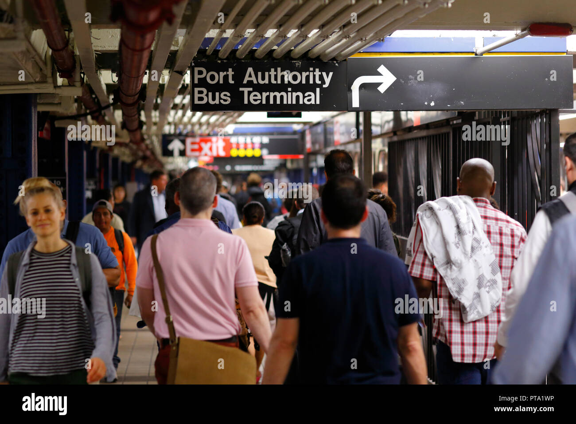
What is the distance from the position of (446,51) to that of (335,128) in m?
6.03

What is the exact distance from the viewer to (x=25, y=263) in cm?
312

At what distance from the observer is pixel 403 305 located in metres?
2.76

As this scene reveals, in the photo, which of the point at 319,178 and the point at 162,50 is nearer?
the point at 162,50

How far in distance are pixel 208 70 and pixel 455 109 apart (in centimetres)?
200

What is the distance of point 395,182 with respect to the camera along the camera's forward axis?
813 cm

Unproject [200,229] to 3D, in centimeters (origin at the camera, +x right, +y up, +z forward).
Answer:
(-43, -9, 330)

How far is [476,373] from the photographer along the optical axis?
3.90 meters

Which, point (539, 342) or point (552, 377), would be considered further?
point (552, 377)

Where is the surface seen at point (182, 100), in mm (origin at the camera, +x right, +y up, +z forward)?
(-1448, 1527, 9188)

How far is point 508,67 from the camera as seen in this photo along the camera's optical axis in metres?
5.50

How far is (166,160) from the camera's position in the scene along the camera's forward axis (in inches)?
1262

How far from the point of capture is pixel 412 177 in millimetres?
7500

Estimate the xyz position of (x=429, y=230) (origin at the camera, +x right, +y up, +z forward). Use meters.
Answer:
(0.82, -0.11, 3.89)

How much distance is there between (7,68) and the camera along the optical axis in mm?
4902

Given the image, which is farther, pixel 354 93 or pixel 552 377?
pixel 354 93

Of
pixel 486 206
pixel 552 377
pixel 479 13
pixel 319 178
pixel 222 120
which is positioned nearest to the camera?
pixel 552 377

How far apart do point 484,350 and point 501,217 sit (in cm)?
78

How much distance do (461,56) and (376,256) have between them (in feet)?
11.3

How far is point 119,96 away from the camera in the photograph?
679cm

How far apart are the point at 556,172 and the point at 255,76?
8.11 ft

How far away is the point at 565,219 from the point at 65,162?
8.55 meters
